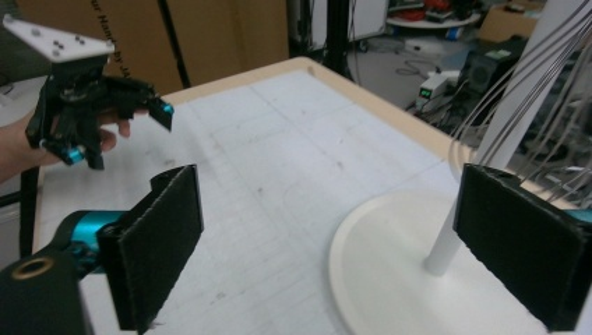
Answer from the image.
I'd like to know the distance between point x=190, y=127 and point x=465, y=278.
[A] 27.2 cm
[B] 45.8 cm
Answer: B
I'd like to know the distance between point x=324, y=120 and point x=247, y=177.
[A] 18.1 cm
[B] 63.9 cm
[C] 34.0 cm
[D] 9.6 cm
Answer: A
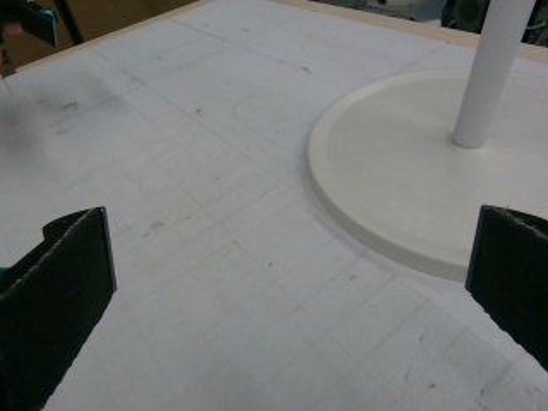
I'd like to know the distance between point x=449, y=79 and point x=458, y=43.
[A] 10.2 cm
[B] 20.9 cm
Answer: A
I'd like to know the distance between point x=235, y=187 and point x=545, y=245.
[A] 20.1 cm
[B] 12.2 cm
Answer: A
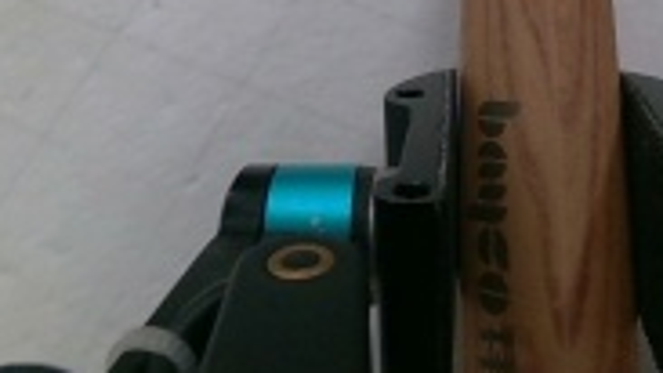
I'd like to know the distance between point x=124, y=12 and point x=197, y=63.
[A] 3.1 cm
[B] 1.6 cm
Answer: B
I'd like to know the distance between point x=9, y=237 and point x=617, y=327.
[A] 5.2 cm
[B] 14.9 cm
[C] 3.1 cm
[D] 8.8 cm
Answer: D
